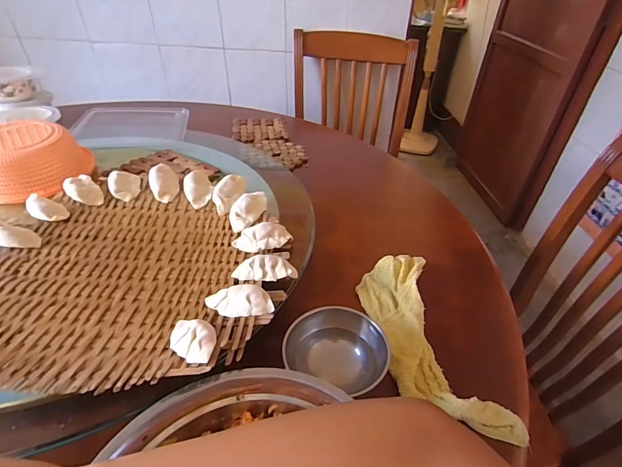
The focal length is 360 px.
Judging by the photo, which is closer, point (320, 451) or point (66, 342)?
point (320, 451)

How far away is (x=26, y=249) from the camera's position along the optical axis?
1.575 feet

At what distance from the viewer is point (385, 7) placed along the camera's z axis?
1211 mm

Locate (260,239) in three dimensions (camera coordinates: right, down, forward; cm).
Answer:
(-6.5, 1.0, 49.6)

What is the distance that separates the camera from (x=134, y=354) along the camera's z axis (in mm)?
343

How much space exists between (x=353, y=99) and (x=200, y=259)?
3.381 ft

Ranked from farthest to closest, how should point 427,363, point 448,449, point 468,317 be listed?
1. point 468,317
2. point 427,363
3. point 448,449

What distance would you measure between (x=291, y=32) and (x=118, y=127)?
2.327ft

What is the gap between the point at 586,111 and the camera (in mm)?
1517

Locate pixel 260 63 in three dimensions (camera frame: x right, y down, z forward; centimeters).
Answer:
(-16.8, -58.1, 130.9)

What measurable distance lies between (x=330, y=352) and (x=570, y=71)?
6.035ft

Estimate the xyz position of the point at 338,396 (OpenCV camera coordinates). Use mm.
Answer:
(26, 150, 319)

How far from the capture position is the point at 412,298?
1.569ft

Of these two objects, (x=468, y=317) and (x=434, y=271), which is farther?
(x=434, y=271)

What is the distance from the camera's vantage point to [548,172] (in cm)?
174.4

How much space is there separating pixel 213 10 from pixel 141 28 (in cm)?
23.7

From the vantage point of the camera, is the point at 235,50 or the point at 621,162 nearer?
the point at 621,162

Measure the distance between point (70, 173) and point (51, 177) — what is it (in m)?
0.026

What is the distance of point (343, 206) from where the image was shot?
69.3 cm

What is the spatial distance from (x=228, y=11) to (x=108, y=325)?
3.781 ft

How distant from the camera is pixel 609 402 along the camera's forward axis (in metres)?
1.225

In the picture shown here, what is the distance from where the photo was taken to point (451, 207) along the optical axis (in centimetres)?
65.1

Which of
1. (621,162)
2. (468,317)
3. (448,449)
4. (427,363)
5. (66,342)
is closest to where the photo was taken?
(448,449)
